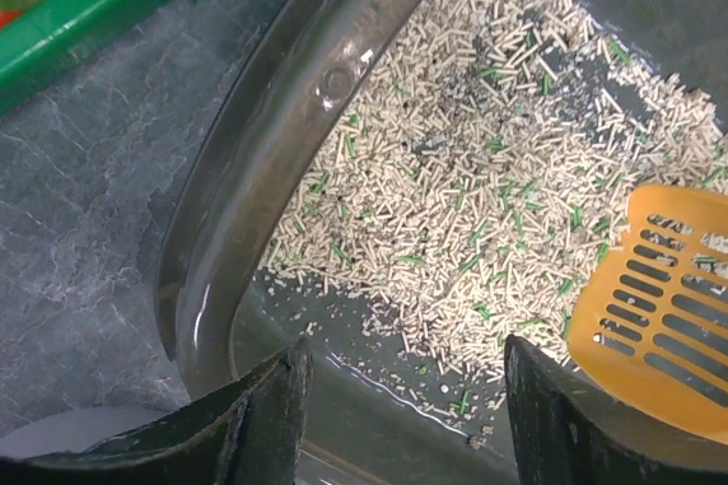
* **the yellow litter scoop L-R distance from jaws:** Right by 0.162 metres.
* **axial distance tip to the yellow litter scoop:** 0.082 metres.
